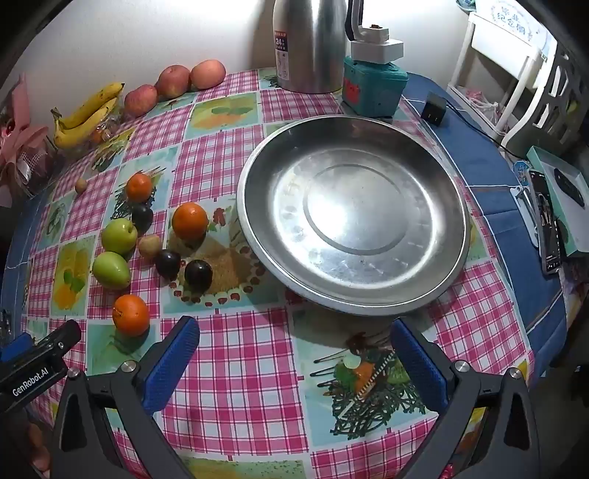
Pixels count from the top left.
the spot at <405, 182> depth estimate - 9.3 inches
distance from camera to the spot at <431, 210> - 8.5 inches
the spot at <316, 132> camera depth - 9.6 inches
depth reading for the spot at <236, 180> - 9.6 inches
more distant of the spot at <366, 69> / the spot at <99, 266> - the spot at <366, 69>
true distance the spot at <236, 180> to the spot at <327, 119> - 5.2 inches
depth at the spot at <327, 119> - 9.4 inches
